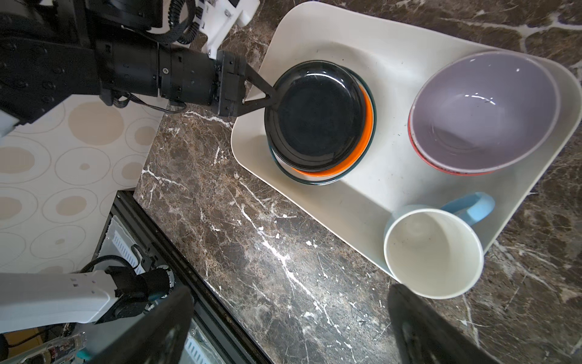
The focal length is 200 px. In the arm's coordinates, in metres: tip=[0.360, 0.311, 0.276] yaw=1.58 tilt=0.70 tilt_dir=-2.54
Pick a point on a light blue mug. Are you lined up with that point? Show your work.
Light blue mug: pixel (433, 249)
Spot straight below the gripper: (356, 228)
Gap right in the image ≈ 0.100 m
Gap up in the image ≈ -0.021 m
Image right, in the arm's axes = (cos(yaw), sin(yaw)) = (cos(1.58), sin(1.58)) = (-0.009, 1.000)
Image up, in the arm's axes = (-sin(yaw), cos(yaw)) = (-1.000, -0.009)
Move = gap right × image right + gap up × image up = 0.100 × (-0.009, 1.000) + (-0.021) × (-1.000, -0.009) = (0.020, 0.100) m
New position = tip + move = (0.360, 0.311) + (0.020, 0.100) = (0.380, 0.411) m
Length of the move = √(0.020² + 0.100²) = 0.102 m
Lined up (within 0.02 m)? 0.102 ≥ 0.02, so no
